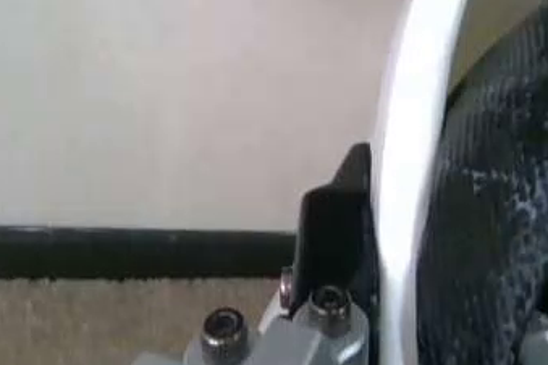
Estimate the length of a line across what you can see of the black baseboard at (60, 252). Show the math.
Physical span: about 4.3 cm
Edge pixels: (60, 228), (60, 276)
Apparent span = 276 - 228 = 48 px
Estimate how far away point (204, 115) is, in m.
0.43
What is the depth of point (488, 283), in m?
0.09
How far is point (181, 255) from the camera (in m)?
0.53
